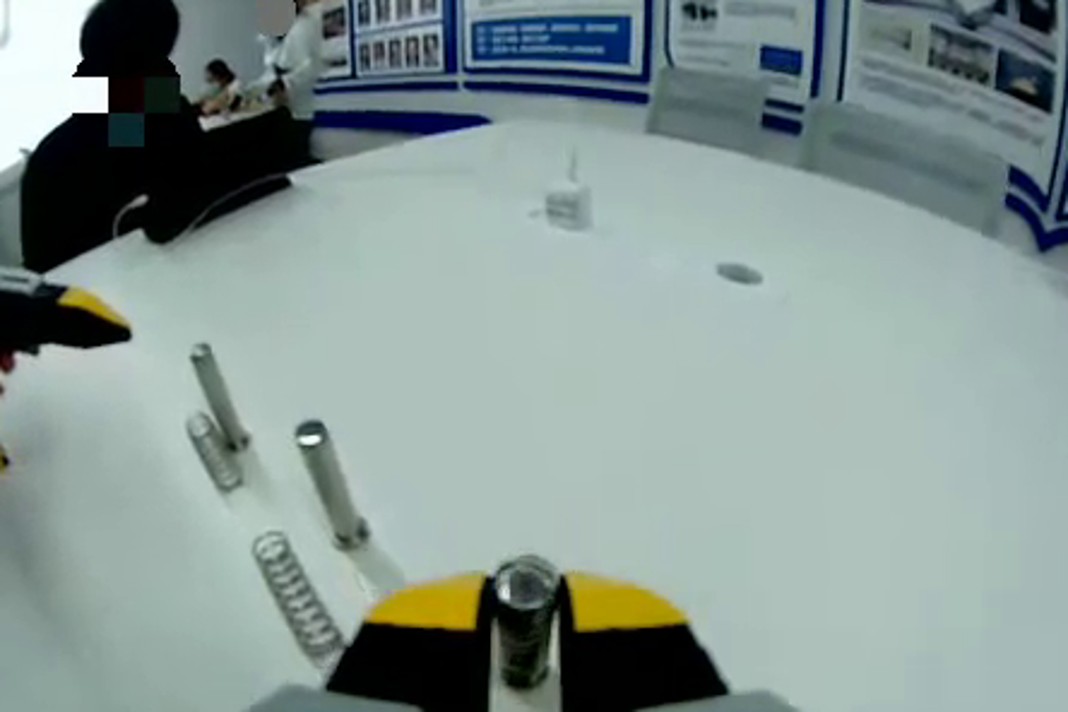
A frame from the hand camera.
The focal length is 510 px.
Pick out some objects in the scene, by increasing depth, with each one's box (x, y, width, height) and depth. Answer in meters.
1. metal spring: [253, 532, 93, 134], 0.140 m
2. white device with antenna: [546, 147, 46, 84], 0.454 m
3. gray chair: [801, 101, 207, 135], 0.685 m
4. gray chair: [647, 67, 123, 87], 1.738 m

